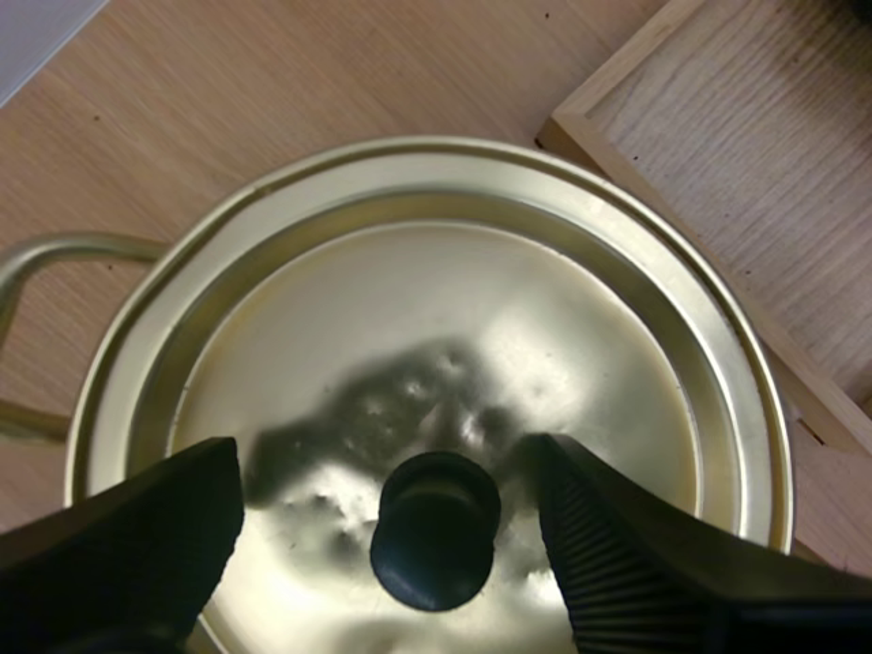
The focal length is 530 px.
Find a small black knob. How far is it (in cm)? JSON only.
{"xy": [433, 529], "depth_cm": 9.4}
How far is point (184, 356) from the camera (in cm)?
12.7
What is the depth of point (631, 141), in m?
0.19
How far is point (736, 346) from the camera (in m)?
0.13
